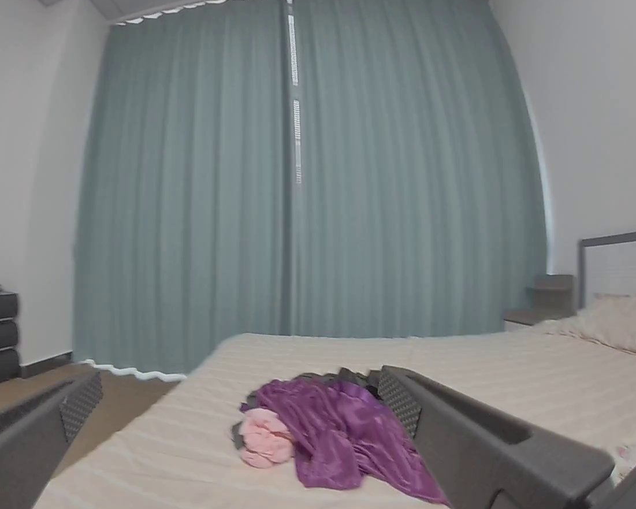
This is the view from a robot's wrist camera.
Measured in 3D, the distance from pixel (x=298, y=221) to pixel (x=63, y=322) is 1.78 m.
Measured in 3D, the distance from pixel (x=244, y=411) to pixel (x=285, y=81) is 1.91 m.
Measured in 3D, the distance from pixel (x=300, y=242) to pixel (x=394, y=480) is 1.42 m.
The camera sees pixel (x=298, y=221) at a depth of 1.77 m.
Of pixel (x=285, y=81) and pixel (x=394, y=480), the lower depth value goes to pixel (x=394, y=480).
